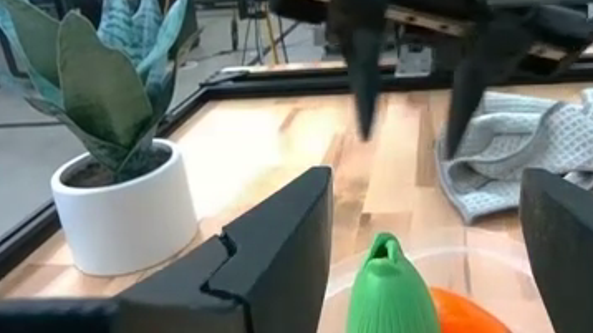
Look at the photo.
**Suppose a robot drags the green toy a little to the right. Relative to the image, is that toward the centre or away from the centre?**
away from the centre

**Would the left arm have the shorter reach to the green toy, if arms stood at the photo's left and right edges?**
no

